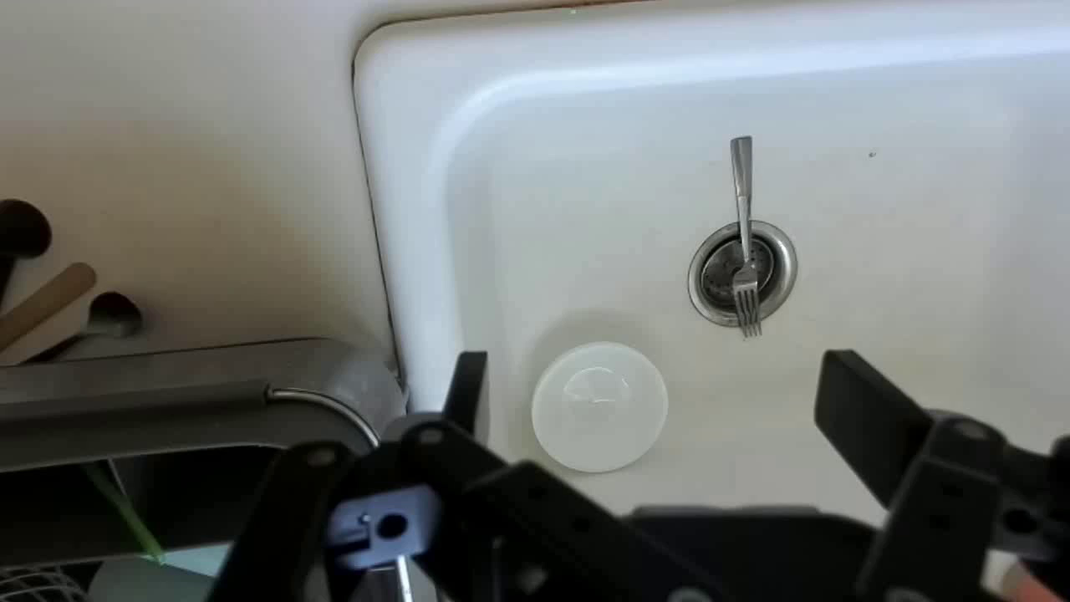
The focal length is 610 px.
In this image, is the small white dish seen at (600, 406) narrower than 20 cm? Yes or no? Yes.
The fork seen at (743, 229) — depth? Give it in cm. About 61.3 cm.
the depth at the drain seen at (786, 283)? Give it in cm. About 63.8 cm.
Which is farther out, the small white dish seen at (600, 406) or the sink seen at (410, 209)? The small white dish.
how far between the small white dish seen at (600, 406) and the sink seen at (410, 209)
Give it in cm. About 33.7 cm.
